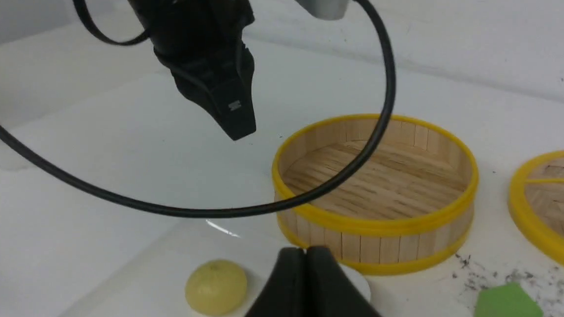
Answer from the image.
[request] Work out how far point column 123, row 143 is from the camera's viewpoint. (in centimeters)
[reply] 74.7
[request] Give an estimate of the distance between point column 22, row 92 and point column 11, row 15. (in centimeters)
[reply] 42.0
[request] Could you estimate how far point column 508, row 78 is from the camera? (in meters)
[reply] 0.757
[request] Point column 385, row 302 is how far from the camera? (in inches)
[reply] 16.2
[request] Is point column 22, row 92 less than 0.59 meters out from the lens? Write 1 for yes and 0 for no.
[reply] 0
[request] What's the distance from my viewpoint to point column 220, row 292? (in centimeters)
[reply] 38.9
